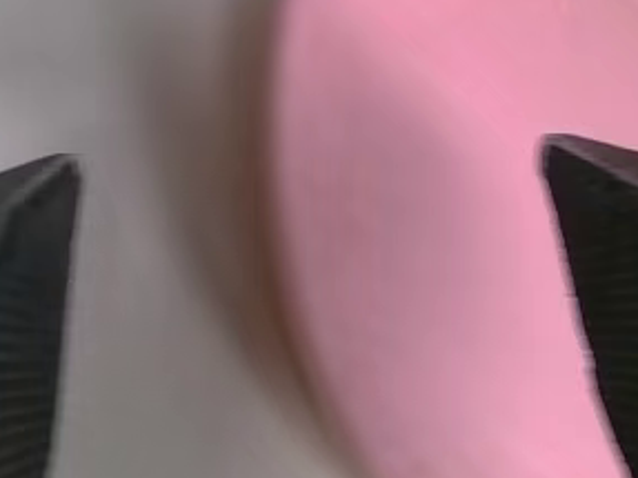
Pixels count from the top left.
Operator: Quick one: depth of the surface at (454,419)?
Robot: around 155 mm
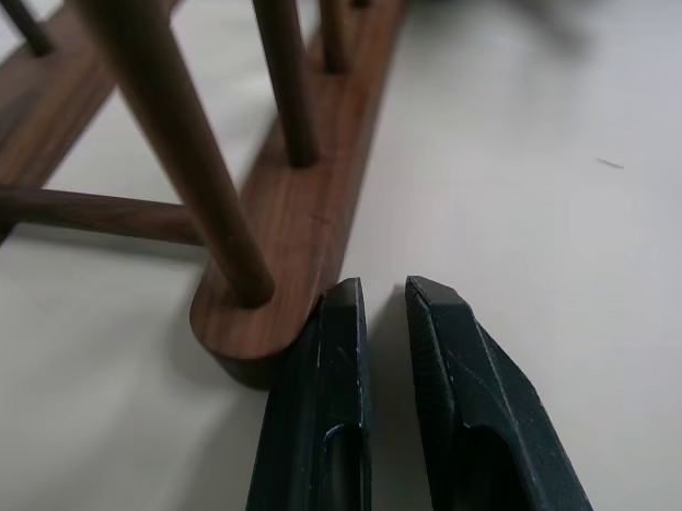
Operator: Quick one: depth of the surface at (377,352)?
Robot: around 94 mm
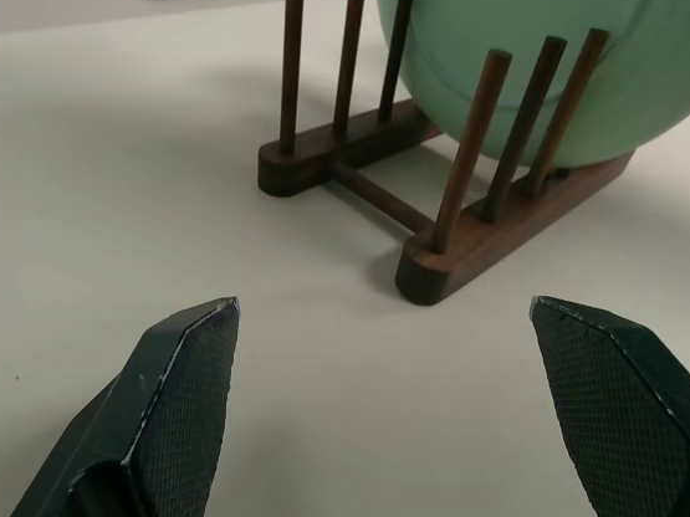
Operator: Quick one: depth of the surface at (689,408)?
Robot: around 63 mm
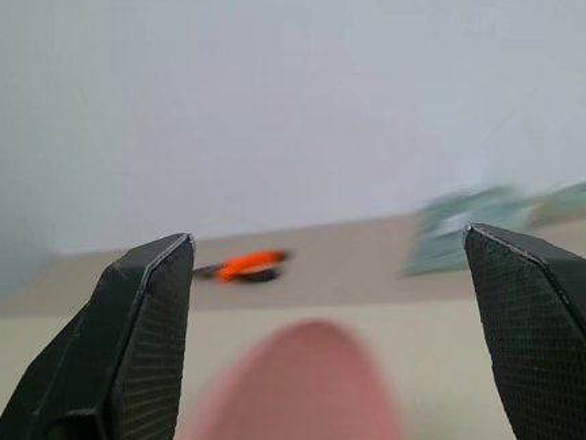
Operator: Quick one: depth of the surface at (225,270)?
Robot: around 702 mm
